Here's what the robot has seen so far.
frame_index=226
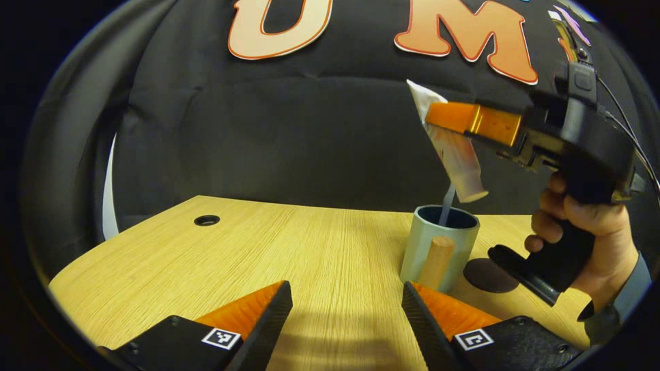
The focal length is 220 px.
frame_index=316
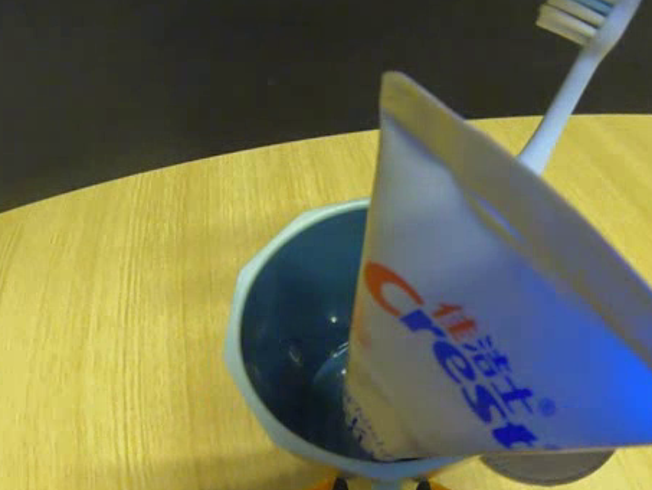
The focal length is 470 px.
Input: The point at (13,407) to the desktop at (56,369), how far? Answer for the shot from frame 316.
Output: The 3D distance between the point at (13,407) and the desktop at (56,369) comes to 5cm.
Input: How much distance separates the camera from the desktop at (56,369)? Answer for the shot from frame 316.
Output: Along the camera's viewing axis, the desktop at (56,369) is 29cm out.
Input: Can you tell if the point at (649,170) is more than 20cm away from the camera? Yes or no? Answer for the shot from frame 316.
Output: yes
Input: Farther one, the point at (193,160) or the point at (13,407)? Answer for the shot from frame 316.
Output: As for the point at (193,160) and the point at (13,407), the farther away is the point at (193,160).
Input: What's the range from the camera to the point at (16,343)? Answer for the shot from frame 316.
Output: The photo places the point at (16,343) at a depth of 31cm.
